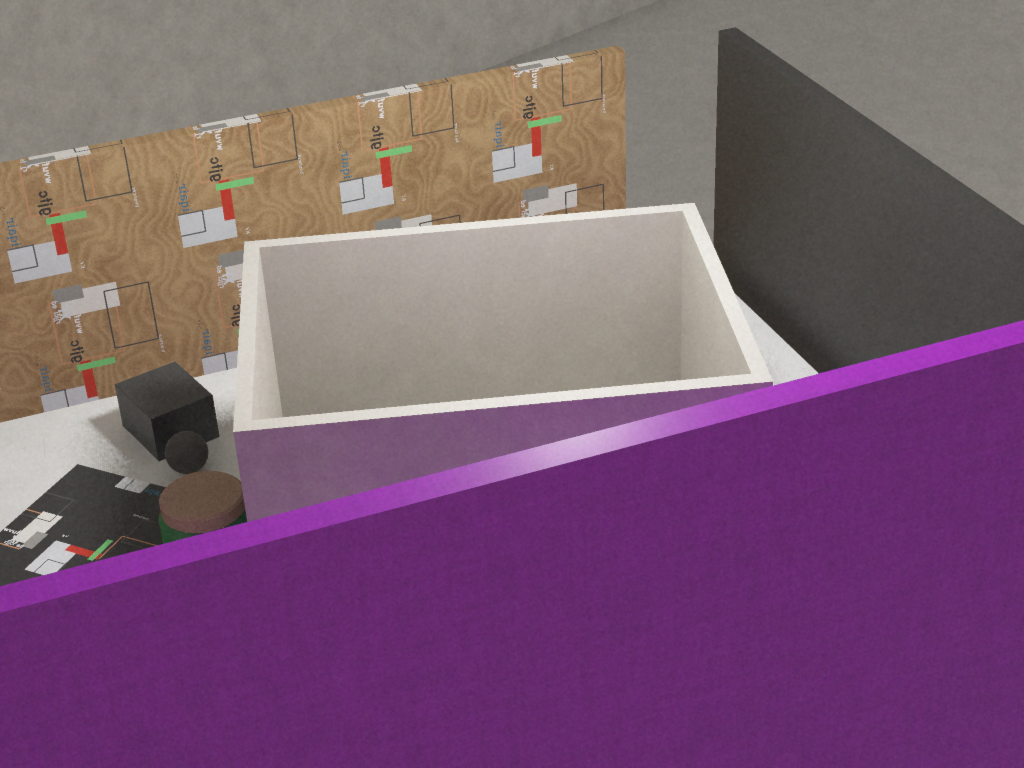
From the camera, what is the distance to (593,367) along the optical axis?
158.1cm

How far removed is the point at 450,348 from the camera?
1.554 m

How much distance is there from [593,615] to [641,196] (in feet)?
10.197

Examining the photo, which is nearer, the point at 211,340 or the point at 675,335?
the point at 675,335

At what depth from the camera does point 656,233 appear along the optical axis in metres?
1.512

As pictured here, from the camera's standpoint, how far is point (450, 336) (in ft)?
5.075

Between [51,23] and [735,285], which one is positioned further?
[51,23]

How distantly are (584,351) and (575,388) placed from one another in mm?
41

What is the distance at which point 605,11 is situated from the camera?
4.931 meters

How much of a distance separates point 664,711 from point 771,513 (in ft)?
0.462

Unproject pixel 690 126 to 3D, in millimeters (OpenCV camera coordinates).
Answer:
(452, -653, 4302)

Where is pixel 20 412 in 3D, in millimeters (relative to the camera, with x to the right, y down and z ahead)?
(-554, 32, 1914)

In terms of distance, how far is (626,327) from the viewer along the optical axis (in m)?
1.562

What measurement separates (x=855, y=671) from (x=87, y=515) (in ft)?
2.401

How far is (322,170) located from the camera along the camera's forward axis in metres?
1.904

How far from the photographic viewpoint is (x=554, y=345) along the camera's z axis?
156.4 centimetres

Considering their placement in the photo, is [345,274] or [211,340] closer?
[345,274]
